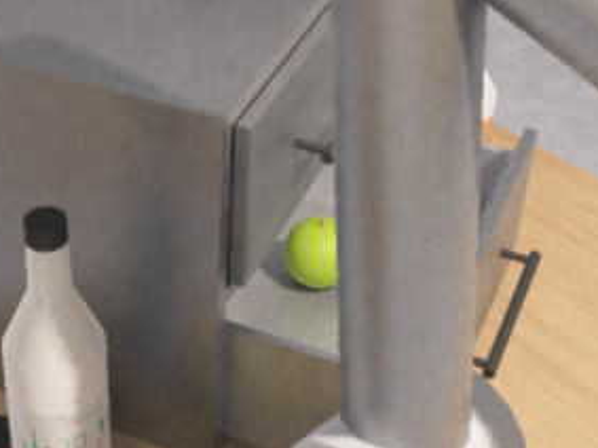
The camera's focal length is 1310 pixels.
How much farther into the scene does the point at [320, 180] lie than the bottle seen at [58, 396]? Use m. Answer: 0.426
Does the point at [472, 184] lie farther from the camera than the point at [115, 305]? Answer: no
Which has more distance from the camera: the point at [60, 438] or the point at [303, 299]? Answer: point at [303, 299]
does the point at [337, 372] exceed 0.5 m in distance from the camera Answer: yes
